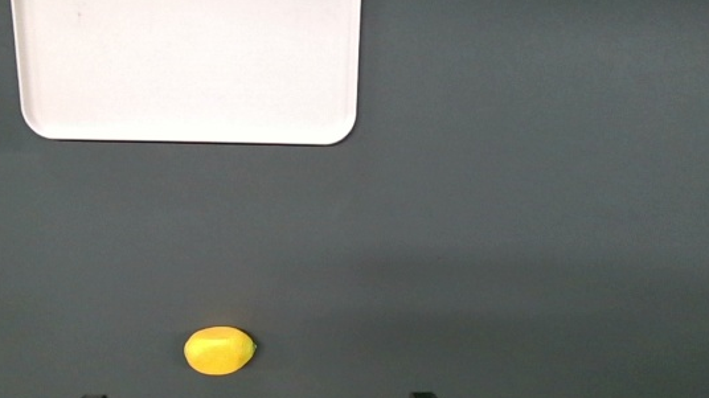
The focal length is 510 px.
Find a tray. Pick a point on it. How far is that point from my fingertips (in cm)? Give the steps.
Where the fingertips would meet: at (255, 396), depth ~ 16.3 cm
Tray: at (171, 23), depth ~ 56.1 cm
Forward = object depth - fingertip depth = 56.1 - 16.3 = 39.8 cm
Right of the fingertips ~ -12.2 cm
Down from the fingertips ~ -28.1 cm
Distance = sqrt(forward**2 + right**2 + down**2) = sqrt(39.8**2 + (-12.2)**2 + (-28.1)**2) = 50.2 cm
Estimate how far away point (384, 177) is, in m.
0.589
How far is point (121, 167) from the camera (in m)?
0.597
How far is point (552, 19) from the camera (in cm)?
54.7
